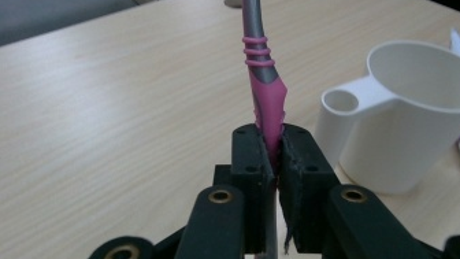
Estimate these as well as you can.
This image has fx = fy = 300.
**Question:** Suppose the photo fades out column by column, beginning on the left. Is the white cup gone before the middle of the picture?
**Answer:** no

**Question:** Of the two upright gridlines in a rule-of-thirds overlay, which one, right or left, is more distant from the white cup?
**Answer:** left

